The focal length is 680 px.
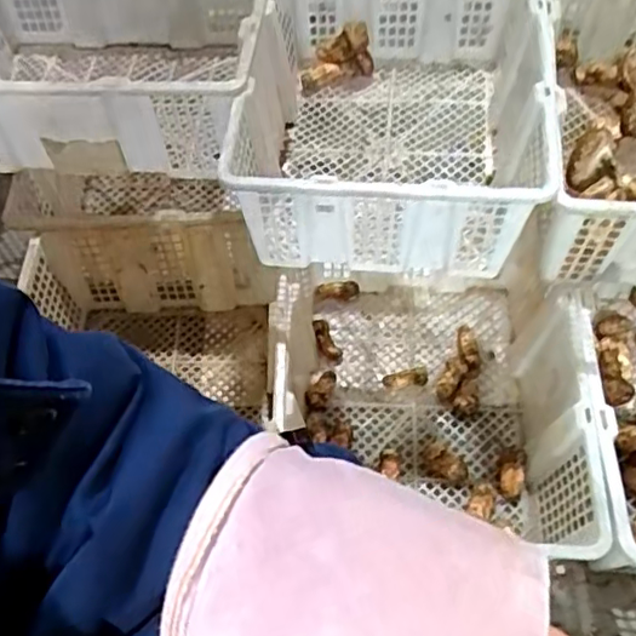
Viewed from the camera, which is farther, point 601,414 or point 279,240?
point 279,240

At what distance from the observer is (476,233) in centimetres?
77.9

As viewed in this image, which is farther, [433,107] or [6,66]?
[6,66]

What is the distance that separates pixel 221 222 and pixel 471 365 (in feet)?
1.330

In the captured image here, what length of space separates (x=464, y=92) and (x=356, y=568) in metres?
0.917

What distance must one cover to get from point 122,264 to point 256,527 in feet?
2.621

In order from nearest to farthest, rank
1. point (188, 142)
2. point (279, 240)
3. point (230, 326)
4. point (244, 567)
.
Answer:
1. point (244, 567)
2. point (279, 240)
3. point (188, 142)
4. point (230, 326)

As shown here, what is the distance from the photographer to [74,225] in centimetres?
93.1

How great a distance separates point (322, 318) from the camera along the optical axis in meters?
1.039

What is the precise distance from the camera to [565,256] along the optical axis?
0.811 meters

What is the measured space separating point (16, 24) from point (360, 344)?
776 millimetres

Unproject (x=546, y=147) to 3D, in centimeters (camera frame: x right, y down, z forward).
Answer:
(23.4, -17.4, 74.3)

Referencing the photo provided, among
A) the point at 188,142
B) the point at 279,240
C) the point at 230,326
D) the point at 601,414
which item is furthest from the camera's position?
the point at 230,326

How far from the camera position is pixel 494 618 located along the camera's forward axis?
0.233m

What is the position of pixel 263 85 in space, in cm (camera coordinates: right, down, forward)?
(-7.0, -28.4, 86.7)

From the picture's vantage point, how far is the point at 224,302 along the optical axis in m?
1.047

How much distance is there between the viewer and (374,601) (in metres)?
0.236

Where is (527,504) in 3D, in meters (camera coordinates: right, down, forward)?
(0.269, 0.243, 0.876)

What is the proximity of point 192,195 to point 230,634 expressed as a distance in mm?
1016

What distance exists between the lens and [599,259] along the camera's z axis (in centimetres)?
80.5

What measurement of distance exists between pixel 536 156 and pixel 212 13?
627 millimetres

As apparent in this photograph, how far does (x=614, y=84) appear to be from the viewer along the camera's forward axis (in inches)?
39.88

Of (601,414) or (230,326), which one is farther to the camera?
(230,326)
